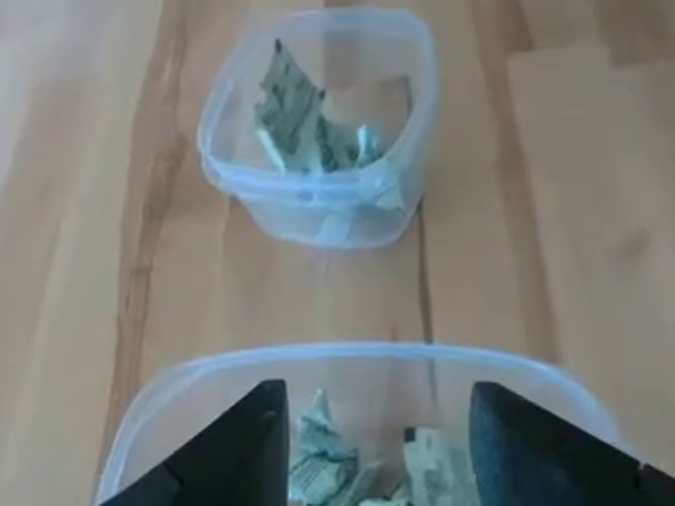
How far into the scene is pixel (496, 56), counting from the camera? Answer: 308mm
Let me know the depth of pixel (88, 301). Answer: 284mm
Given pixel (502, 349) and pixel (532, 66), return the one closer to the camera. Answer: Pixel (502, 349)
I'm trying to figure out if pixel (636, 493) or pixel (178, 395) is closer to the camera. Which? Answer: Pixel (636, 493)
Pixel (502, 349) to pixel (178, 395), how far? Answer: 124mm
